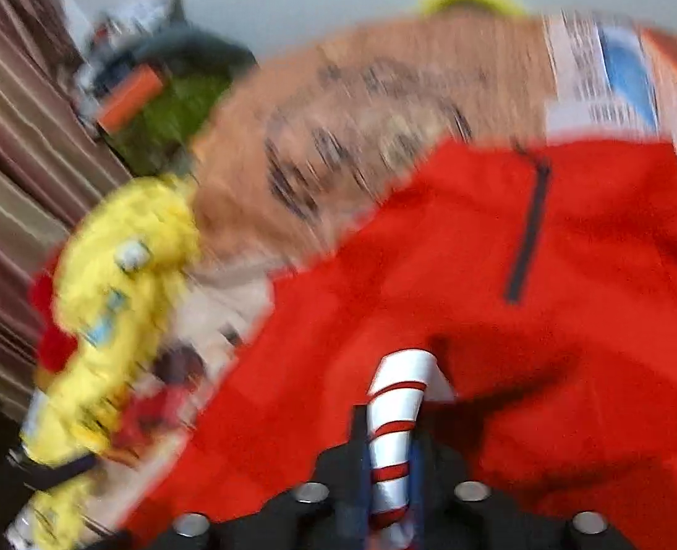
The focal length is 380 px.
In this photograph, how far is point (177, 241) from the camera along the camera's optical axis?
1.472 ft

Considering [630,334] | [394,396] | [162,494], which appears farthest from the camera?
[162,494]

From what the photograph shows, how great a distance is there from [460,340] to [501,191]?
0.390 ft

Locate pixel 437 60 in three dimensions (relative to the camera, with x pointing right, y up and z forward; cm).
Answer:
(10.8, 26.0, 39.4)

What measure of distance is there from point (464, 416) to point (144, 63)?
141.3 centimetres

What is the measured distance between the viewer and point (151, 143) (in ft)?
4.28

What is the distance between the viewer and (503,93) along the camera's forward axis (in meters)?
0.34

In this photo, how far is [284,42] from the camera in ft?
4.12

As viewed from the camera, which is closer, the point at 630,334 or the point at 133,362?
the point at 630,334

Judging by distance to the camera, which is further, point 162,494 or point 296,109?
point 296,109

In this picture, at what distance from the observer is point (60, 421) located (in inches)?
14.42

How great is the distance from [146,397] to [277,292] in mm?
197

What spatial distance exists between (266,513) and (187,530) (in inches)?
0.71

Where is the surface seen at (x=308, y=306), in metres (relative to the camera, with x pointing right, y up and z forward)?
(-0.029, -0.030, 0.360)

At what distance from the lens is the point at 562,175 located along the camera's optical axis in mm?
225

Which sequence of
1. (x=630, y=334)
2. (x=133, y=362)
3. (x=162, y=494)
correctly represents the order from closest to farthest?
(x=630, y=334)
(x=162, y=494)
(x=133, y=362)

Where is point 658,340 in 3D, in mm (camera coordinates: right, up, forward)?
(171, -29, 150)

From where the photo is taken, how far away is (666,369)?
13.8 cm

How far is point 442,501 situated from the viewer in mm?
70

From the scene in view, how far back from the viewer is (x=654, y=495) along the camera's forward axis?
0.11 meters

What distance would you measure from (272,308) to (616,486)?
1.075 ft

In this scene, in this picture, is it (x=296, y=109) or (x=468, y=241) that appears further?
(x=296, y=109)

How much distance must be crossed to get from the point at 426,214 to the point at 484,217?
55 mm
